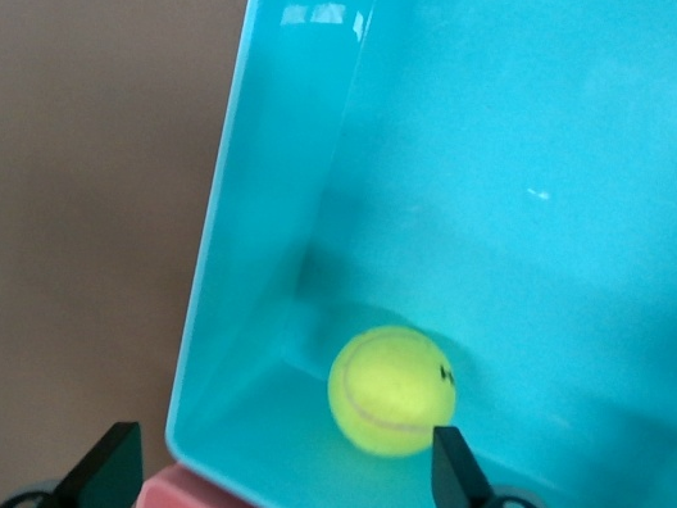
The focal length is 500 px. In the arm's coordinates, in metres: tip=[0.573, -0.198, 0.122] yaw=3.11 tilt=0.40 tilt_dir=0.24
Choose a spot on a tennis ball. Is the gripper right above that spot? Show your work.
Tennis ball: at (392, 391)
Going straight down, the gripper lands at: (366, 341)
Offset right in the picture ≈ 0.017 m
Offset up in the picture ≈ -0.014 m
Picture right, in the arm's axes = (cos(yaw), sin(yaw)) = (cos(3.11), sin(3.11)) = (-1.000, 0.032)
Picture up, in the arm's axes = (-sin(yaw), cos(yaw)) = (-0.032, -1.000)
Move = offset right * picture right + offset up * picture up = 0.017 * (-1.000, 0.032) + (-0.014) * (-0.032, -1.000) = (-0.017, 0.015) m
Goal = tip + move = (0.573, -0.198) + (-0.017, 0.015) = (0.556, -0.183) m
Length of the move = sqrt((-0.017)^2 + 0.015^2) = 0.023 m
Lined up (within 0.02 m)? 0.023 >= 0.02, so no
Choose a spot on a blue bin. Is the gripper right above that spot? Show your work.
Blue bin: at (476, 144)
Going straight down, the gripper lands at: (366, 341)
Offset right in the picture ≈ 0.043 m
Offset up in the picture ≈ 0.093 m
Picture right, in the arm's axes = (cos(yaw), sin(yaw)) = (cos(3.11), sin(3.11)) = (-1.000, 0.032)
Picture up, in the arm's axes = (-sin(yaw), cos(yaw)) = (-0.032, -1.000)
Move = offset right * picture right + offset up * picture up = 0.043 * (-1.000, 0.032) + 0.093 * (-0.032, -1.000) = (-0.046, -0.092) m
Goal = tip + move = (0.573, -0.198) + (-0.046, -0.092) = (0.527, -0.290) m
Length of the move = sqrt((-0.046)^2 + (-0.092)^2) = 0.103 m
Lined up (within 0.02 m)? 0.103 >= 0.02, so no
